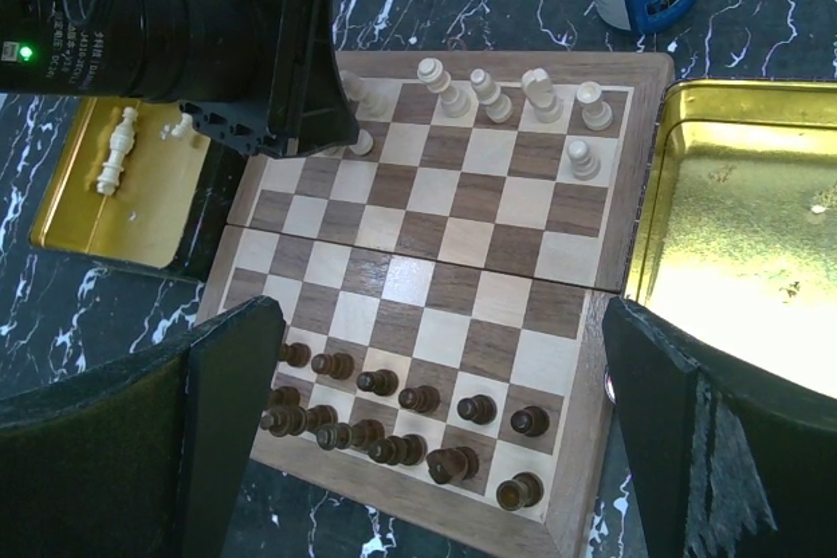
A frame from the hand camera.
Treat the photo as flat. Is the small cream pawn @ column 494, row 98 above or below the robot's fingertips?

In the photo, the small cream pawn @ column 494, row 98 is above the robot's fingertips.

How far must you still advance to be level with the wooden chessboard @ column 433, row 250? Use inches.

Roughly 5.5in.

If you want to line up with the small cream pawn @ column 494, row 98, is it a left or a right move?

I'd say right.

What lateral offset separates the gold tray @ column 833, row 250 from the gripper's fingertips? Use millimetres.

Approximately 193mm right.

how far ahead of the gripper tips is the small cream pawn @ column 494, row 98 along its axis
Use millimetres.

Roughly 200mm.

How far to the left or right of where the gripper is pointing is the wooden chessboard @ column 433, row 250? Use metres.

Around 0.012m left.

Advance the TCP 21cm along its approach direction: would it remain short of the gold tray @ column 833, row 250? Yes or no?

No

